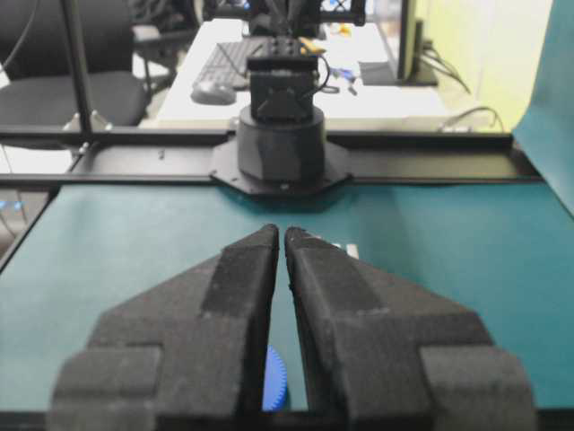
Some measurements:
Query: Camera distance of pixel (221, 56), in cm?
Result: ~138.0 cm
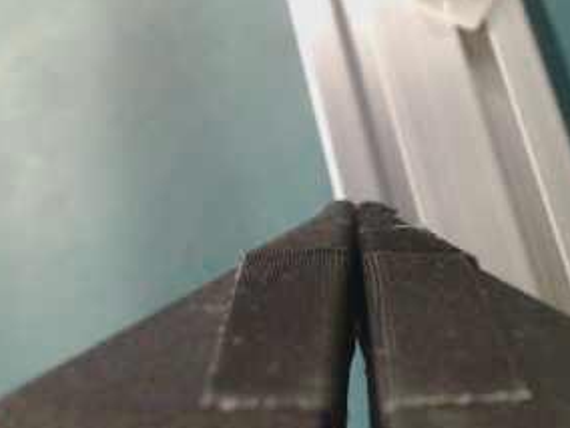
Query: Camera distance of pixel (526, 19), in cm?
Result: ~32.8 cm
